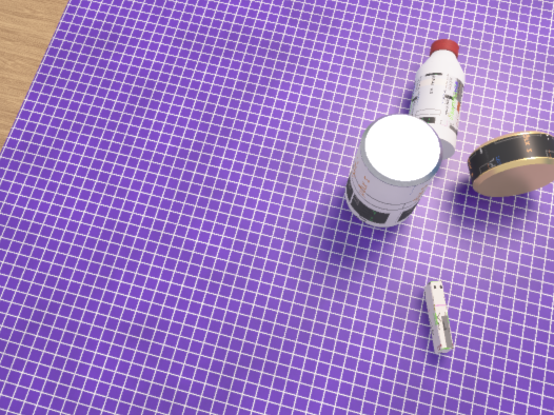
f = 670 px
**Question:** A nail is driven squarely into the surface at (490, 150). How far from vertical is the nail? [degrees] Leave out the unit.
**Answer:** 50

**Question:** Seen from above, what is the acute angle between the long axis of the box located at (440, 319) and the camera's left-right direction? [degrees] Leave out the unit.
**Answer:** 85

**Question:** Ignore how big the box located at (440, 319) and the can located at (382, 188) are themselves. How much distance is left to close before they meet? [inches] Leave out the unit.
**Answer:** 2.7

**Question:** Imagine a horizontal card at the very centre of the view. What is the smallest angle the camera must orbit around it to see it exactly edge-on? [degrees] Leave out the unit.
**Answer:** 68

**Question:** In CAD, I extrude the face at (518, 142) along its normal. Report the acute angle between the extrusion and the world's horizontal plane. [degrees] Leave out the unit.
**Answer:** 76

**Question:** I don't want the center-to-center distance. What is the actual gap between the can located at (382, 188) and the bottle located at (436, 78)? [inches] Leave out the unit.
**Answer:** 0.6

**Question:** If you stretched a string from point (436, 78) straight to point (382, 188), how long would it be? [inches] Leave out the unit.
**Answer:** 6.6

